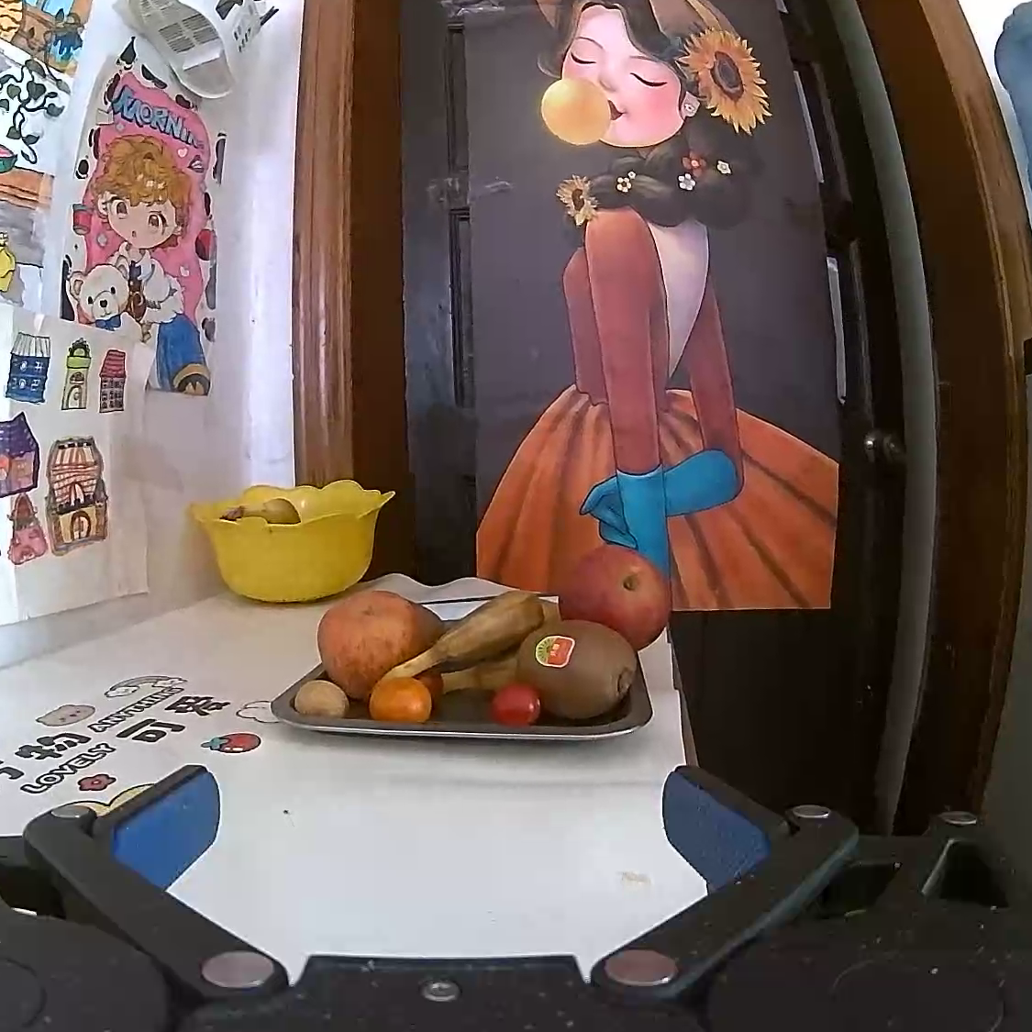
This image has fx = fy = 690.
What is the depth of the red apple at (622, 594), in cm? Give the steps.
Real size ≈ 6.8 cm
Edges: (568, 571), (669, 615)
Size in the image = √((669 − 568)² + (615 − 571)²) = 110 px
Depth = focal length × real size ÷ size in the image = 690 × 6.8 ÷ 110 = 42.7 cm
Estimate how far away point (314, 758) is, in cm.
33.9
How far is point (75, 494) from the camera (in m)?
0.560
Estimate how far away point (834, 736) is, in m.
1.084
